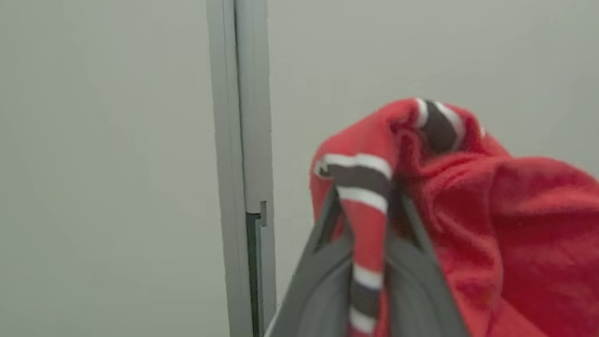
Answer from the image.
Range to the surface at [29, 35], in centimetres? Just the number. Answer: 46.5
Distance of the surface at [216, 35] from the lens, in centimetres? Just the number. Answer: 52.5
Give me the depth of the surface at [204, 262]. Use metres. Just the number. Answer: 0.585
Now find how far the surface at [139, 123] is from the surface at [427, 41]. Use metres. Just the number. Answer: 0.398
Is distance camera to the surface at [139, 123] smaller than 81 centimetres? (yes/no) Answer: yes
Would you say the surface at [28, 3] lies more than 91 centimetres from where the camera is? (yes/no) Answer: no
